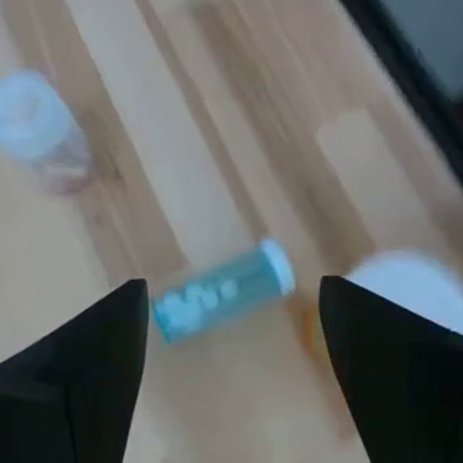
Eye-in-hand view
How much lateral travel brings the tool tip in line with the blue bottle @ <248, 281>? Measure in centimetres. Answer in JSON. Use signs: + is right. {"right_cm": 1.5}
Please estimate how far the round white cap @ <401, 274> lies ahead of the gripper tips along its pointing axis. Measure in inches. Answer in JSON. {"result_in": 1.4}
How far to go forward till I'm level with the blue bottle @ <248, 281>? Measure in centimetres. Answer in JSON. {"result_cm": 7.6}
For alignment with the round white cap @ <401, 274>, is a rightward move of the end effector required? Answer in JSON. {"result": true}
